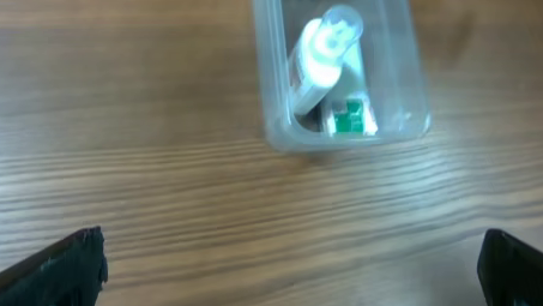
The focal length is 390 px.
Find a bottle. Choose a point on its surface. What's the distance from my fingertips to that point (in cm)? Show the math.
Where the fingertips would meet: pixel (291, 249), depth ≈ 9.5 cm
Bottle: pixel (332, 33), depth ≈ 28.6 cm
Ahead = object depth − fingertip depth = 28.6 − 9.5 = 19.1 cm
Right of the fingertips ≈ 2.8 cm
Down from the fingertips ≈ -9.1 cm
Distance = √(ahead² + right² + down²) = √(19.1² + 2.8² + (-9.1)²) = 21.3 cm
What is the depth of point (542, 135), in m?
0.499
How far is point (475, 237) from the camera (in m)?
0.424
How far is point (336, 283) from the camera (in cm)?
36.3
